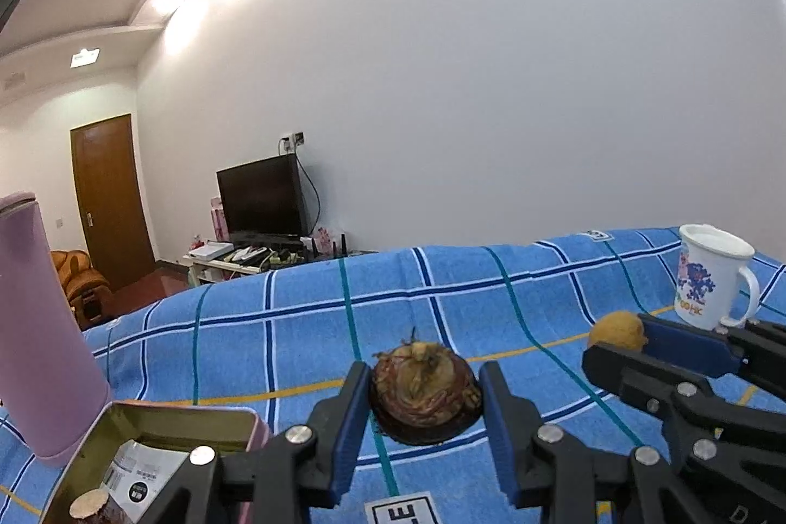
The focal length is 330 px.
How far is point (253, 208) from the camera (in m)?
1.714
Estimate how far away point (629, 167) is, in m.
0.979
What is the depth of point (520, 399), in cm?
9.2
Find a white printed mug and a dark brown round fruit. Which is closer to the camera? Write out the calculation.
White printed mug: pixel (710, 282), depth ≈ 24.4 cm
Dark brown round fruit: pixel (423, 395), depth ≈ 10.2 cm
Compare the depths: 10.2 < 24.4
Closer: dark brown round fruit
